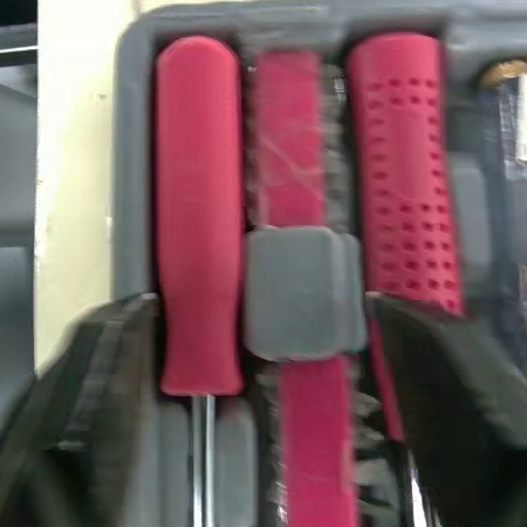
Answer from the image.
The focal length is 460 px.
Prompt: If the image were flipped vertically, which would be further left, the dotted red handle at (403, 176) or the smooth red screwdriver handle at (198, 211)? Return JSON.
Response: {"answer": "the smooth red screwdriver handle"}

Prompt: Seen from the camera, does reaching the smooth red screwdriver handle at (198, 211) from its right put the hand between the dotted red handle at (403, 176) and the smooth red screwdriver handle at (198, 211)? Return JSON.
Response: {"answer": "yes"}

